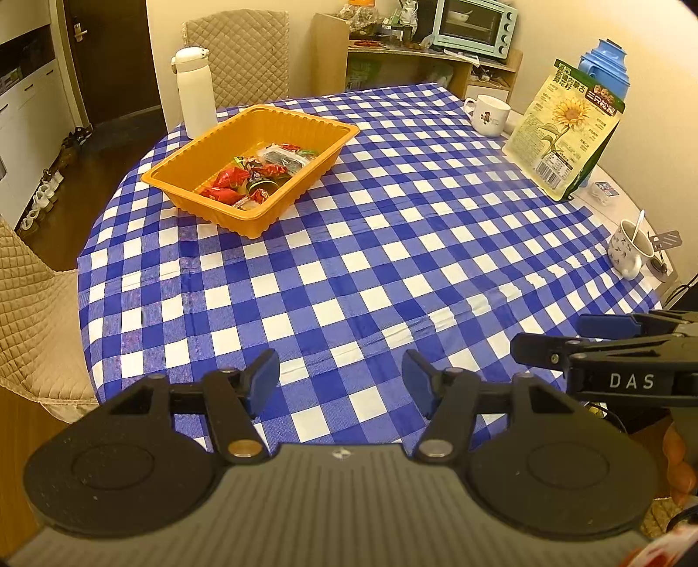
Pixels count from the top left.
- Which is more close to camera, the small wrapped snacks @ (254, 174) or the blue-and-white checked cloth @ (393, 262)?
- the blue-and-white checked cloth
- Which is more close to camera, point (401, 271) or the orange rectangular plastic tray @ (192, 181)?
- point (401, 271)
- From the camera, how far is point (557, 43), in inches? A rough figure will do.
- 35 inches
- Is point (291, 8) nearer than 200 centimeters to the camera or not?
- yes
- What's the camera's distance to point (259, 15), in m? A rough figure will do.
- 0.95 meters
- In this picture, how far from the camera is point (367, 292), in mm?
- 359 millimeters
